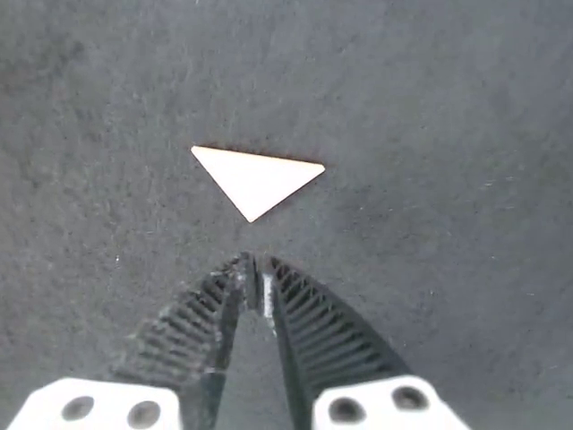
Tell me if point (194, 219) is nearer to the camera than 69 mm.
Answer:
No.
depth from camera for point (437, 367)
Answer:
195 mm.
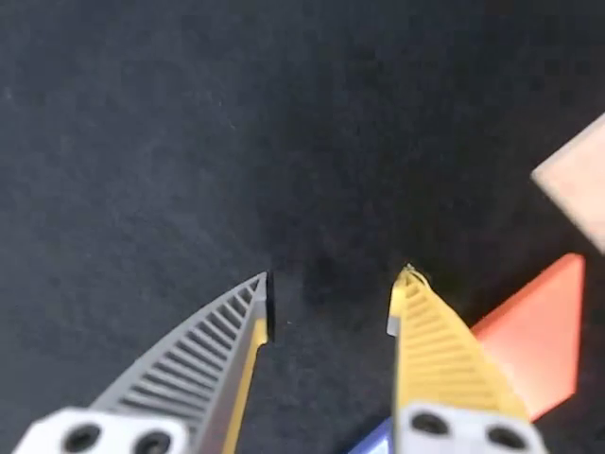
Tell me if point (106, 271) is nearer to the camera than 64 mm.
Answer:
No.
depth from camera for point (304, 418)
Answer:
128 mm.
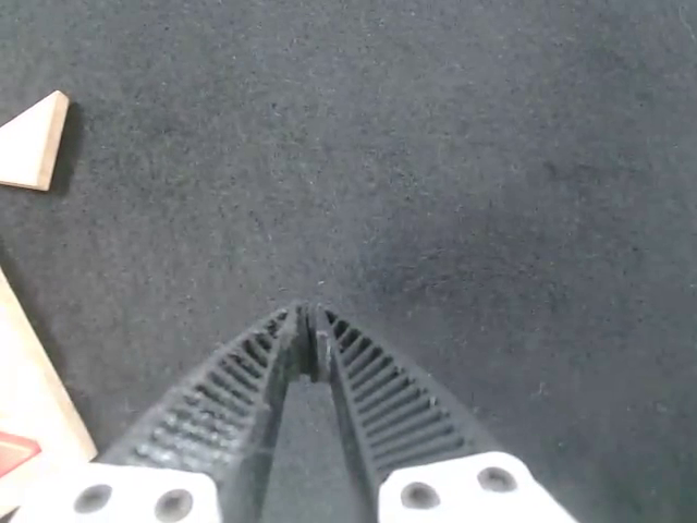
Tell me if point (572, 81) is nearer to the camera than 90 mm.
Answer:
No.
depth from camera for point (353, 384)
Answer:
100 mm.
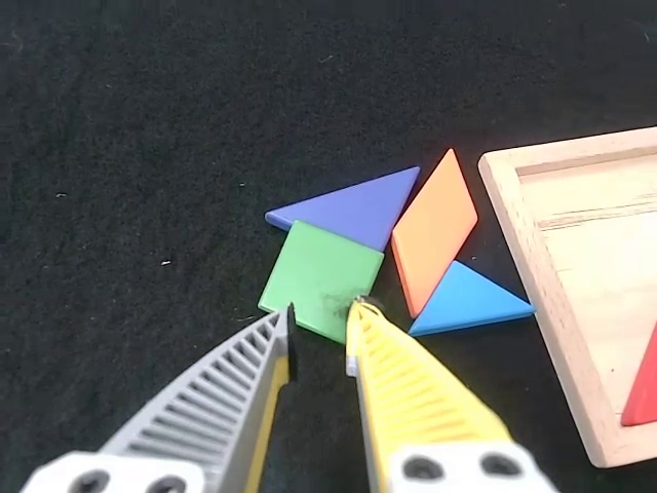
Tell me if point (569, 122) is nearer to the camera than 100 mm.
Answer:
No.
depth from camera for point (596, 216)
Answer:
185 mm.
